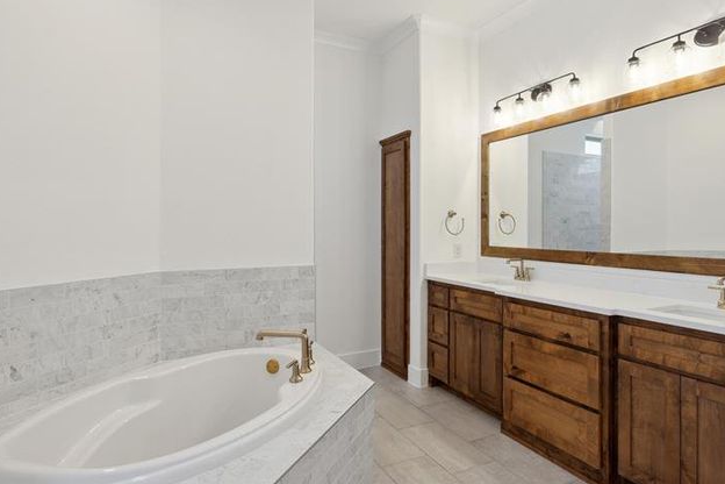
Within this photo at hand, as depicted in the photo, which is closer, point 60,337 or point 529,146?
point 60,337

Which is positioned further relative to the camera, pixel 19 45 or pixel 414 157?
pixel 414 157

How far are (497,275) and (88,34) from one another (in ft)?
9.60

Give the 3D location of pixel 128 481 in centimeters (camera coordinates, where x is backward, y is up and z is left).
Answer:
(-127, -64, 62)

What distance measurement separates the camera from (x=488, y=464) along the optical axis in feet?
7.64

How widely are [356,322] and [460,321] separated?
3.91 ft

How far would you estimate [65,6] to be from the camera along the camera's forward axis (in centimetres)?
208

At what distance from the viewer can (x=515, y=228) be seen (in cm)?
330

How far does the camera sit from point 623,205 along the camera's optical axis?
98.5 inches

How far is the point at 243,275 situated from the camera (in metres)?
2.73

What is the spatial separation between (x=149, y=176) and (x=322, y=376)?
141 centimetres

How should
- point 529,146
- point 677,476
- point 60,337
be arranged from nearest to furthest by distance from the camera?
1. point 677,476
2. point 60,337
3. point 529,146

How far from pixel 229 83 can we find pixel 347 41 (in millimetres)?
1652

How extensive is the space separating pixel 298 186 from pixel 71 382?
151cm

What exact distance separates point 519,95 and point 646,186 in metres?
1.17

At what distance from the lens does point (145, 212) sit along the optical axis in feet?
8.10

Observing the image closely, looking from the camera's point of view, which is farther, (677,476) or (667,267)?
(667,267)

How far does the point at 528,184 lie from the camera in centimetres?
318

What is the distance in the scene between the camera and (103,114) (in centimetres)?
225

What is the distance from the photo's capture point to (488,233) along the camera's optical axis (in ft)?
11.6

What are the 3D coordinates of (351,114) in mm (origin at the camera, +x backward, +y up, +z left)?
(-4015, 1150, 78)

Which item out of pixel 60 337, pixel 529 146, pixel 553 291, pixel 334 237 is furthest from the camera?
pixel 334 237

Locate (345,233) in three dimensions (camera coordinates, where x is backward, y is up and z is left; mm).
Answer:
(-4000, 80, 128)
